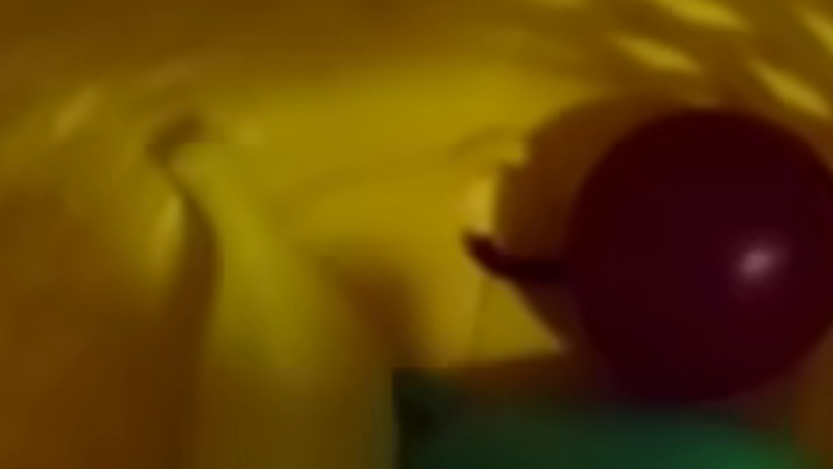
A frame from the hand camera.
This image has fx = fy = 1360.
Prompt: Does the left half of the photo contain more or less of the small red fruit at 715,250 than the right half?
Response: Less.

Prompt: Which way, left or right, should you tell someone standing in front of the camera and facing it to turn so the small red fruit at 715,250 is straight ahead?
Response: Left.

